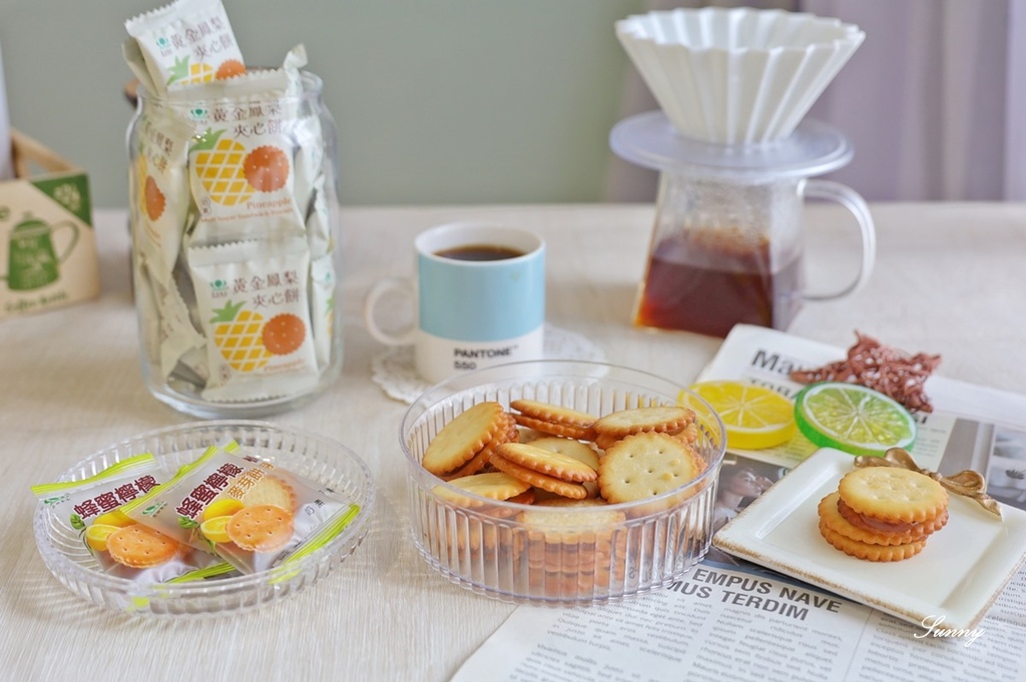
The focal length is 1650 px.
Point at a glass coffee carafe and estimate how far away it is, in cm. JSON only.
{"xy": [733, 224], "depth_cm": 99.2}
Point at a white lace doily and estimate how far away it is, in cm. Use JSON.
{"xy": [414, 386], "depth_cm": 95.0}
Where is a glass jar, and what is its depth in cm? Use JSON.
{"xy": [235, 247], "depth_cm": 86.3}
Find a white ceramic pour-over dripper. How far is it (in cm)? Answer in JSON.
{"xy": [736, 67], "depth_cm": 94.7}
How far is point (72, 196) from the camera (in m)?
1.027
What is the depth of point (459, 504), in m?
0.756
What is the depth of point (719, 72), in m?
0.951
